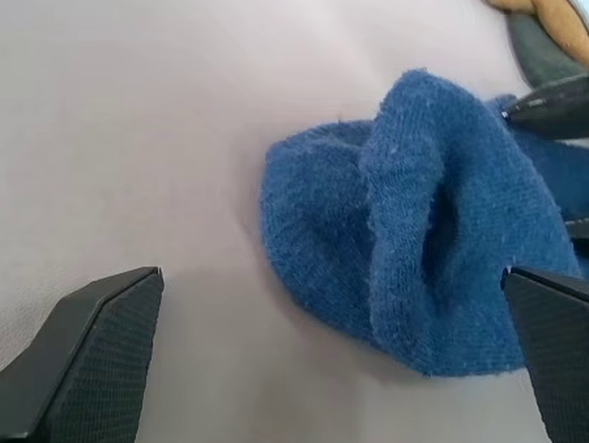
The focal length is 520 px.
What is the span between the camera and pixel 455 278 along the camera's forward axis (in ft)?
0.393

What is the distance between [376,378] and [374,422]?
0.011 metres

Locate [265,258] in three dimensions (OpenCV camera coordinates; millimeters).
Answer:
(-7, 9, 132)

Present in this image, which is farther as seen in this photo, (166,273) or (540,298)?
(166,273)

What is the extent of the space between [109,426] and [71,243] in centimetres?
5.0

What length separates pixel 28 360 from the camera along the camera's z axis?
6.4 cm

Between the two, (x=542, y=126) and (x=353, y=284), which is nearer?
(x=353, y=284)

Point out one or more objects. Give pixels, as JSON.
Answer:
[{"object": "sock", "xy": [430, 231]}]

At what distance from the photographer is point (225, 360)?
0.112 m

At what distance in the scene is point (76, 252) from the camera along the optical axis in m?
0.109

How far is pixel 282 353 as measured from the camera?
119 mm

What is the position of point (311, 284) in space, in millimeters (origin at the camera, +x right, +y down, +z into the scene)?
(4, 15, 121)

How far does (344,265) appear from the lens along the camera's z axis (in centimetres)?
12.4

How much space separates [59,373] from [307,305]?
0.069 metres

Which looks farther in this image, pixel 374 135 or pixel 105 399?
pixel 374 135

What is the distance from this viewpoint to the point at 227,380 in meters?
0.109

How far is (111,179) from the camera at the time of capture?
0.123 metres

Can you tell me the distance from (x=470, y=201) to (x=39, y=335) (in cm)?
9.5
